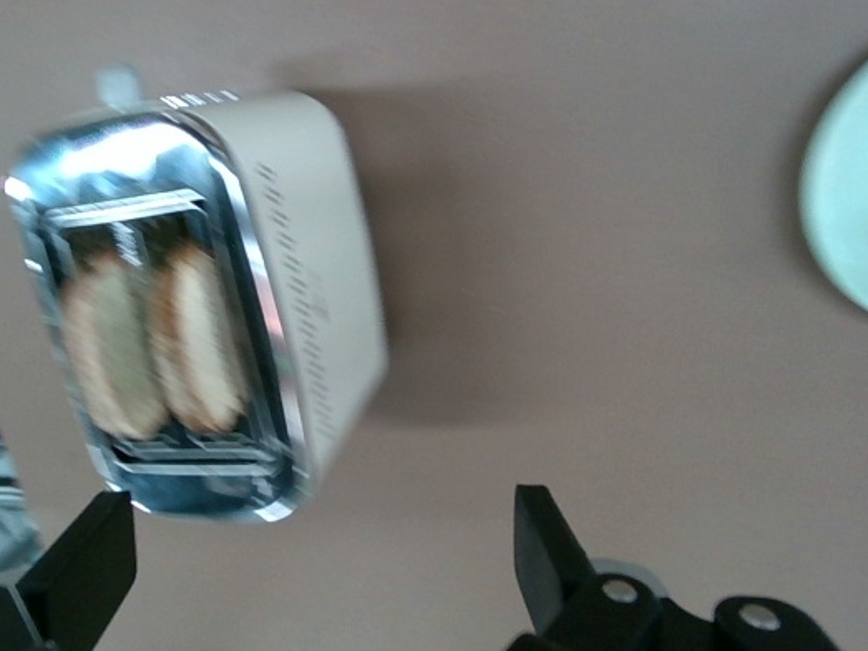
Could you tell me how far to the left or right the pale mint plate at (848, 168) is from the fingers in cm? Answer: Around 30.4 centimeters right.
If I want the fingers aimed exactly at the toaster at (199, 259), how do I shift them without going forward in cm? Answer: Shift 7.9 centimeters left and 4.6 centimeters up.
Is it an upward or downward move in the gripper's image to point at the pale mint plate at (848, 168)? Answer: Up, as the camera sees it.
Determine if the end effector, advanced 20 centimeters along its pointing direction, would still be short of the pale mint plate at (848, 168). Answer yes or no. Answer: Yes
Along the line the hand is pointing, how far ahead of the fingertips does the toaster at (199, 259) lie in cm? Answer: 18.1 centimeters forward.
